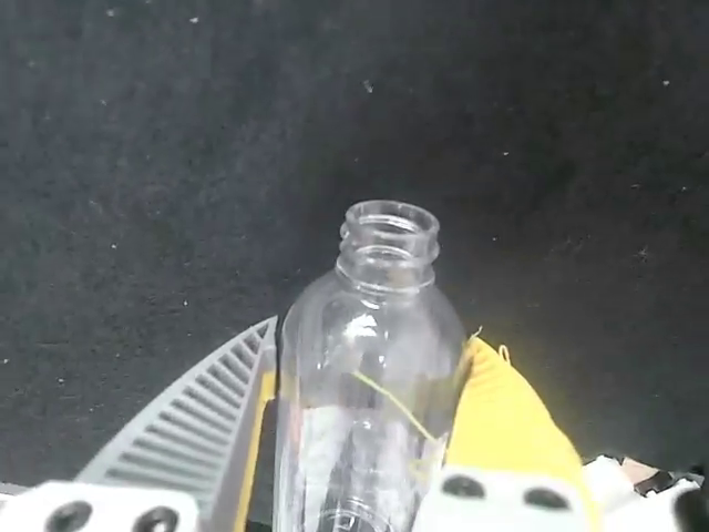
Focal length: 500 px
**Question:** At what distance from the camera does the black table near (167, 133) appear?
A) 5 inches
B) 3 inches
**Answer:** A

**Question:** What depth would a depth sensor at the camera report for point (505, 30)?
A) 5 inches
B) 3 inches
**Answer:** A

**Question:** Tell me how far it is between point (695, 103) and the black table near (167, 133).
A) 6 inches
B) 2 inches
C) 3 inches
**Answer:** A

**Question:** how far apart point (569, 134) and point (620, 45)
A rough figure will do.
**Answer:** 1 inch

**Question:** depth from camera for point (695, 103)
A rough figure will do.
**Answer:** 6 inches

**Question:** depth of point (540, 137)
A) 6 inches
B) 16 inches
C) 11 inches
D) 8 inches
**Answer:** A

